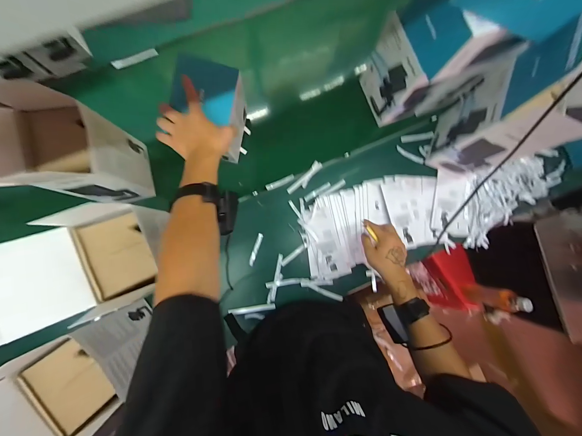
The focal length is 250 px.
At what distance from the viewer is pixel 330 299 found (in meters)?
0.65

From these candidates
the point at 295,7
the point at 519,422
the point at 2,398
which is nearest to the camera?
the point at 519,422

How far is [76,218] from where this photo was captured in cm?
39.1

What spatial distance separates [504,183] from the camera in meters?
0.70

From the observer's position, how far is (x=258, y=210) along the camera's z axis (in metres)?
0.68

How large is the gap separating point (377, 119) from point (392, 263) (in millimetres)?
437

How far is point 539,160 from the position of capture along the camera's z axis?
0.70 metres

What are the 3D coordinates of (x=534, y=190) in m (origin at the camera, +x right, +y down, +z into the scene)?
(0.681, -0.076, 0.687)

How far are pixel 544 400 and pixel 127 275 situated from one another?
5.919ft

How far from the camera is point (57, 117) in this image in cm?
45.6

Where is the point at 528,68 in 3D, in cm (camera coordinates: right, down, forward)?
(41.2, -26.0, 42.7)

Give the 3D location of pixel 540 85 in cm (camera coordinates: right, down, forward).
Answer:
(39.3, -21.0, 38.8)

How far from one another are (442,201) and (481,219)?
0.12 metres

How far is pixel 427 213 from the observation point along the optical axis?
68.5cm

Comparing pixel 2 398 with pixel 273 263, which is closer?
pixel 2 398

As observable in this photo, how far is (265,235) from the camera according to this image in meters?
0.68

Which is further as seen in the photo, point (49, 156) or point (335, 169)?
point (335, 169)

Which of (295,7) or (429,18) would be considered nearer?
(429,18)

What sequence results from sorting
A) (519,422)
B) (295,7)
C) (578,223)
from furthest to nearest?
(295,7) → (578,223) → (519,422)

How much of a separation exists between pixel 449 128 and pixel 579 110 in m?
0.24

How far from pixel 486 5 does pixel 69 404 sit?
35.81 inches

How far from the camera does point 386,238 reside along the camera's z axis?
1.742 ft

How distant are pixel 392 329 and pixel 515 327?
3.751 ft
